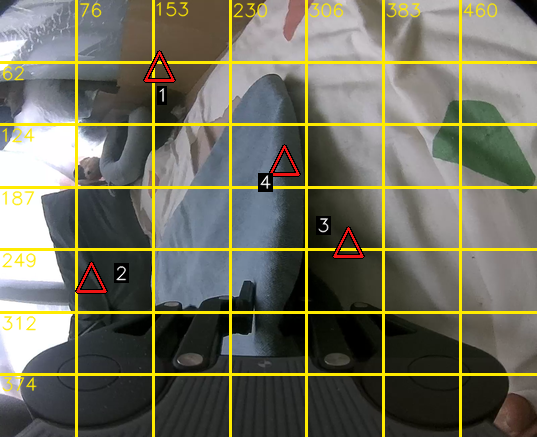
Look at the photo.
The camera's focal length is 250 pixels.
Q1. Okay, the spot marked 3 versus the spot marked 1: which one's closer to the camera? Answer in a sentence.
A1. The spot marked 3 and the spot marked 1 differ in depth, and the closer of them is the spot marked 3.

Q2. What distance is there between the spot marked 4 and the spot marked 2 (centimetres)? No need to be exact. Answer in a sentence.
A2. In the real scene, the spot marked 4 and the spot marked 2 are separated by 89 cm, point to point.

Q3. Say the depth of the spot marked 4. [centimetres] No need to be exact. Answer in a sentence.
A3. Measured from the camera, the spot marked 4 is 14 cm away.

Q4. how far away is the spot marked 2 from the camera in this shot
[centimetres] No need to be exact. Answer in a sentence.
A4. Measured from the camera, the spot marked 2 is 72 cm away.

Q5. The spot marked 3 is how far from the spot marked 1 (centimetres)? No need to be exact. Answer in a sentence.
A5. The vector from the spot marked 1 to the spot marked 3 has a length of 60 cm.

